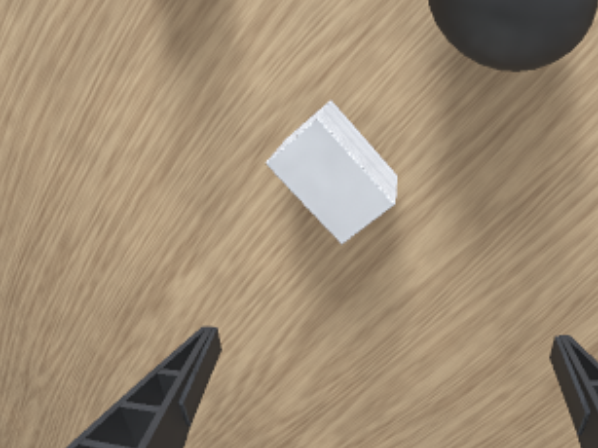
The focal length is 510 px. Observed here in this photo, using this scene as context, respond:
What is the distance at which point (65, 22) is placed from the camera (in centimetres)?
24.5

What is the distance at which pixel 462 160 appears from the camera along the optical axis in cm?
23.4

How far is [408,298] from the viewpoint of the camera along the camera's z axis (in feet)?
0.89

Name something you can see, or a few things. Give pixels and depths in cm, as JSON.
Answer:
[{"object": "block", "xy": [336, 172], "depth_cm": 21.1}]

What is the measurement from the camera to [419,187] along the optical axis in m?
0.24

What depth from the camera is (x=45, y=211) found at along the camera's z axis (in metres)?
0.30

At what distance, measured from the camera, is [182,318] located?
0.31m

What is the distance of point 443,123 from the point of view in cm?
22.9
